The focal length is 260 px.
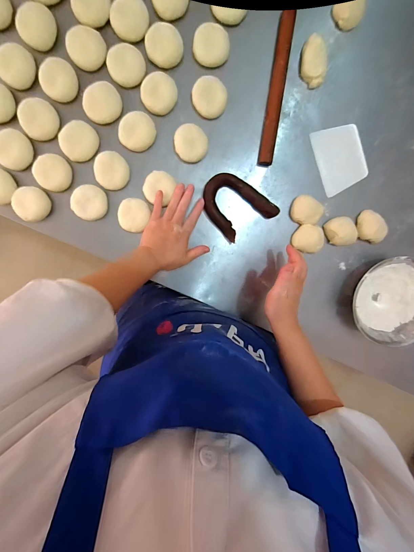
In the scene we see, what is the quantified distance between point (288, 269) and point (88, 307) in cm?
30.0

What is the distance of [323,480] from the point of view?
19.2 cm

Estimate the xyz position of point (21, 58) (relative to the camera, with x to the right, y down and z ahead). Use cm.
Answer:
(-32.8, -38.6, 46.1)

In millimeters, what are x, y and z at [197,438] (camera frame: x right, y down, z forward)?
(-7, 114, 183)

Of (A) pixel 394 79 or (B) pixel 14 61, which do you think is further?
(A) pixel 394 79

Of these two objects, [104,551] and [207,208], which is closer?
[104,551]

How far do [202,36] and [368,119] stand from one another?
36.2cm

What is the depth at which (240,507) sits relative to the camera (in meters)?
0.161

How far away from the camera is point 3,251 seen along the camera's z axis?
134.7cm

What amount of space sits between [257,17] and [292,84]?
0.435 feet

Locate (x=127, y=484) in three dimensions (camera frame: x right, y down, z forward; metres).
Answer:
(-0.047, 0.124, 0.155)

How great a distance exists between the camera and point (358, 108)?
532 millimetres

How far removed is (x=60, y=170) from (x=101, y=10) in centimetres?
28.8

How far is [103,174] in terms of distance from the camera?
19.60 inches

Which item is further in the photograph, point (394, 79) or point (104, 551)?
point (394, 79)

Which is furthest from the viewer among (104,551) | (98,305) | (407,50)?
(407,50)

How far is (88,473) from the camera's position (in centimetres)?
15.5

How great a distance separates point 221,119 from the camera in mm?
522

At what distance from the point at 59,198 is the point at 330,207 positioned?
559 mm

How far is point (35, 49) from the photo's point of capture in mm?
483

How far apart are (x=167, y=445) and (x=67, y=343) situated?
0.491 ft

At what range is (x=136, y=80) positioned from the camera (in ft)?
1.604

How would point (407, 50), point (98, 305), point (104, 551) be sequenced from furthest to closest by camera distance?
point (407, 50)
point (98, 305)
point (104, 551)
